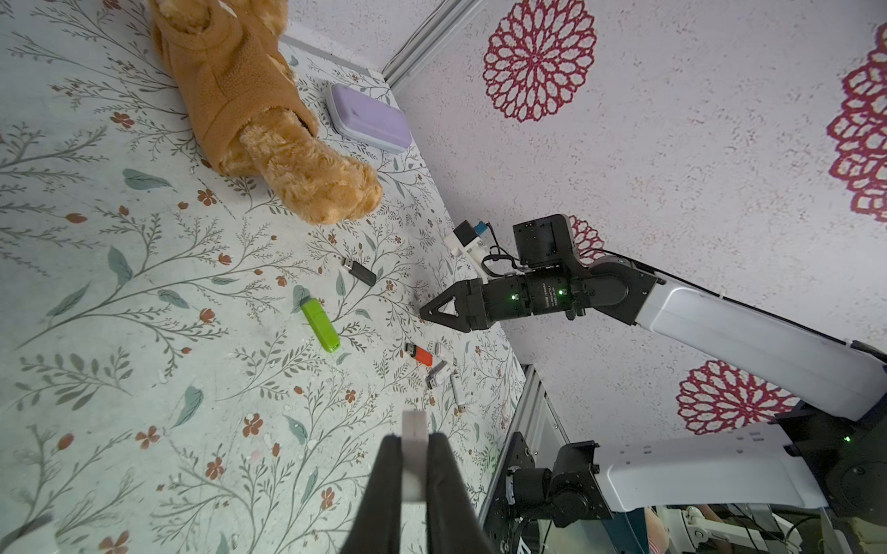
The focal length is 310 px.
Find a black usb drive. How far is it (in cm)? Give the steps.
Pixel: (355, 268)
Opposite edges: (343, 261), (376, 282)
Apparent span = √((376 − 343)² + (282 − 261)²) = 39 px
True span ≈ 5.1 cm
Depth = focal length × true span ÷ apparent span = 310 × 5.1 ÷ 39 = 40.5 cm
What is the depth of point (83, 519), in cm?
18.1
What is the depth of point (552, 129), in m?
0.65
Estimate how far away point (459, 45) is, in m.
0.69
